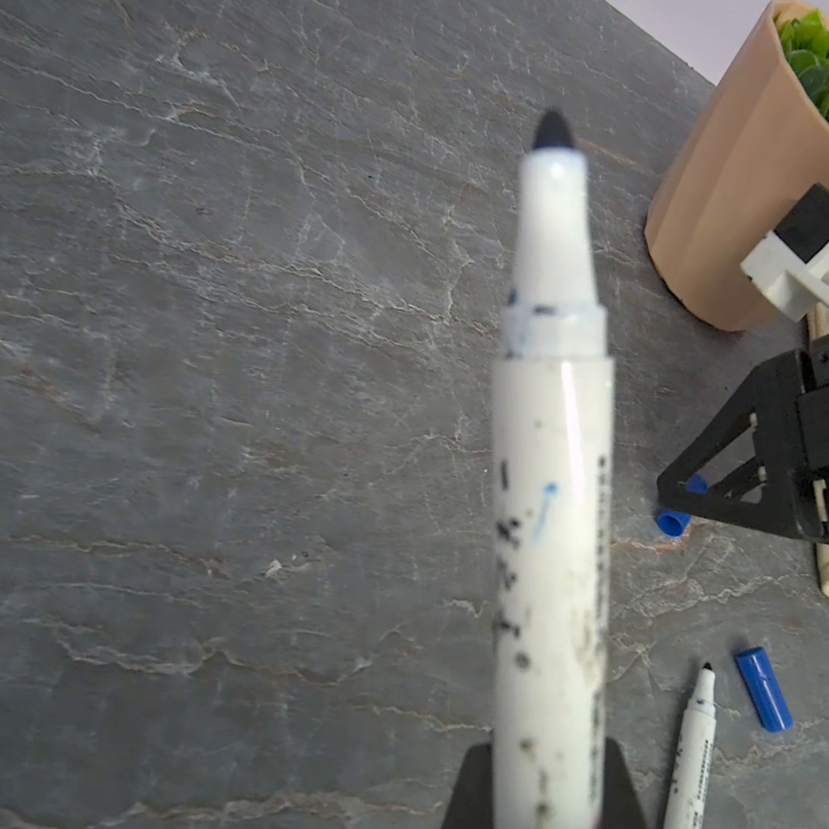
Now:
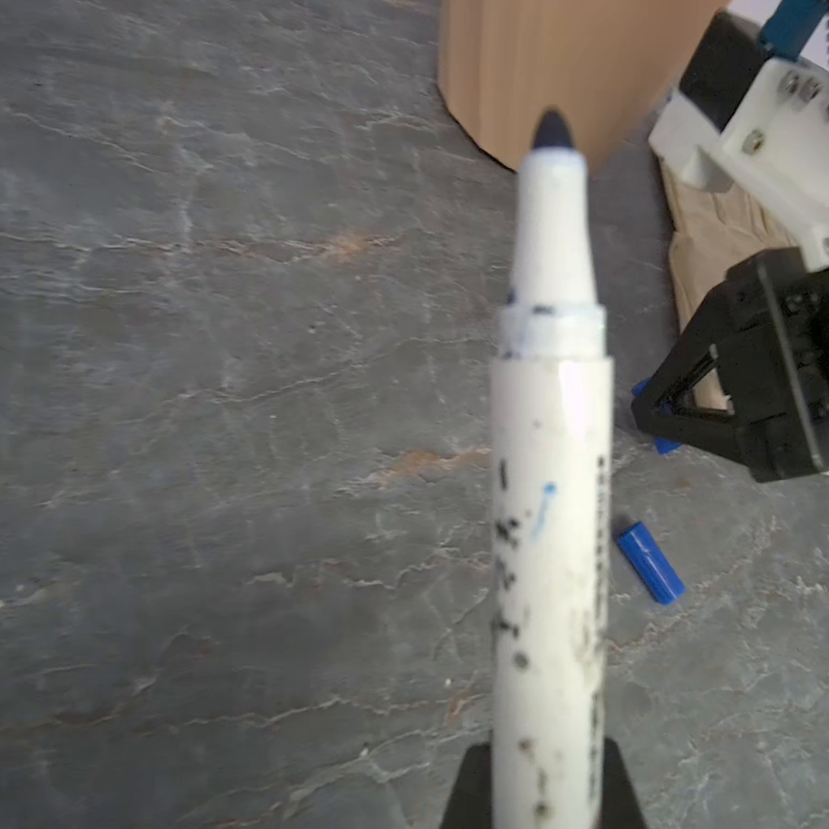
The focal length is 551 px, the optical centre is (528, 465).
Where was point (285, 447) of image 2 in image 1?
[490, 498]
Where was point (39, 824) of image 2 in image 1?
[274, 755]
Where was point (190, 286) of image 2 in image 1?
[444, 351]
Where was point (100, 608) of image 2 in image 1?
[343, 591]
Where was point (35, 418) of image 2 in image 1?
[326, 427]
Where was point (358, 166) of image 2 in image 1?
hidden
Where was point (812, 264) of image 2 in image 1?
moved
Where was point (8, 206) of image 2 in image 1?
[337, 262]
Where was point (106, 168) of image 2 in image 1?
[403, 248]
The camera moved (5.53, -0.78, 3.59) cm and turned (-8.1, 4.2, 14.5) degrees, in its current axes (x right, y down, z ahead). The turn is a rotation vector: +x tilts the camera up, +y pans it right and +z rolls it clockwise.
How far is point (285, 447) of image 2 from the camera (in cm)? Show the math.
Same point in image 1: (490, 498)
Lens distortion: small
Without the rotation = (490, 498) rotated by (8.1, -4.2, -14.5) degrees = (449, 434)
Disparity in x = 449 - 285 = 164 px
Pixels from centre = 449 - 528 = -79 px
Depth = (focal length * move right - pixels from centre * move ahead) / disparity = (551 * 5.53 - (-79) * 3.59) / 164 = (3047.03 - (-283.61)) / 164 = 3330.64 / 164 = 20.3 cm
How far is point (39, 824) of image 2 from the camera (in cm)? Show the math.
Same point in image 1: (274, 755)
Lens distortion: small, but non-square pixels can throw off triangulation
Estimated depth ~ 14.2 cm
